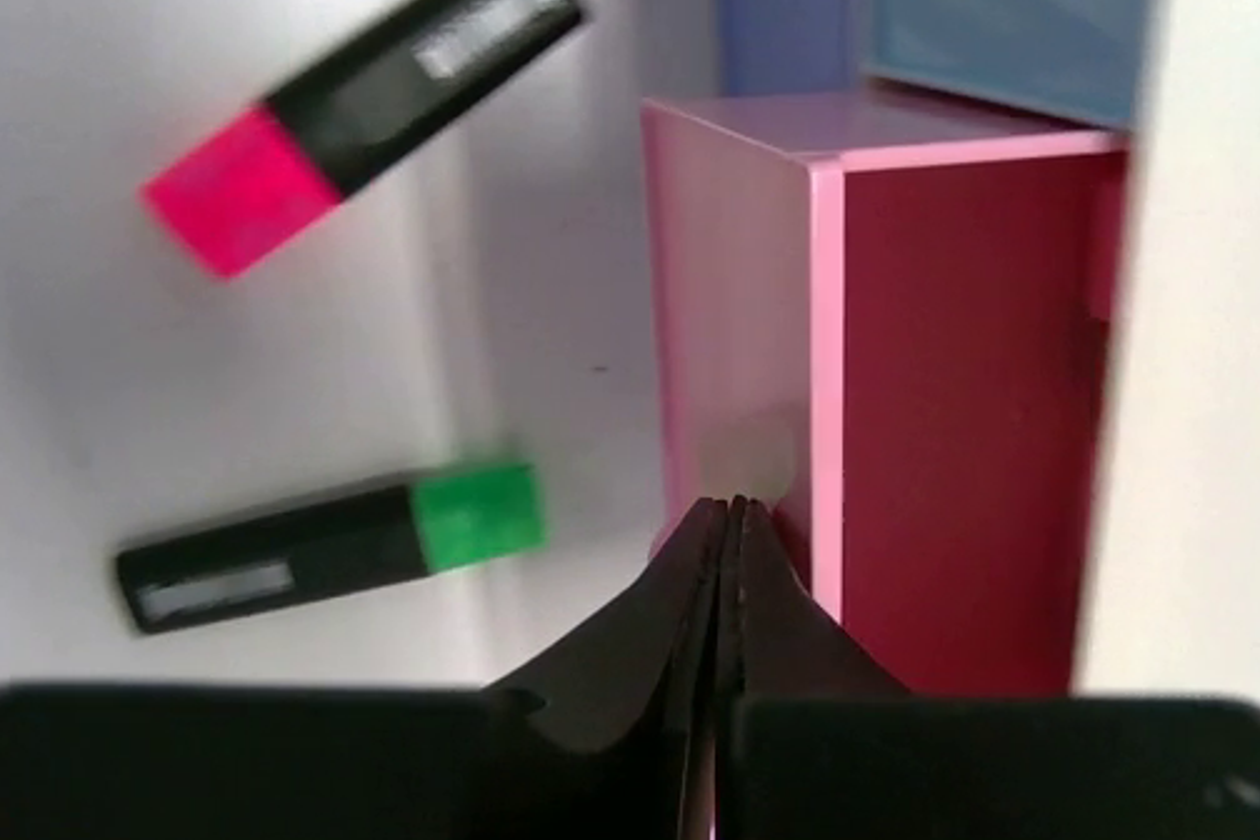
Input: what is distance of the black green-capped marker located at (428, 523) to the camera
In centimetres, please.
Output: 25.8 centimetres
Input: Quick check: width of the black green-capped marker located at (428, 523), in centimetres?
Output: 2.5 centimetres
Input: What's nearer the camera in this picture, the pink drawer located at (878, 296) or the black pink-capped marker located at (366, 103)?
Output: the pink drawer
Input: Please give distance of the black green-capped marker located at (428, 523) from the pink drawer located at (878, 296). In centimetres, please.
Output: 14.5 centimetres
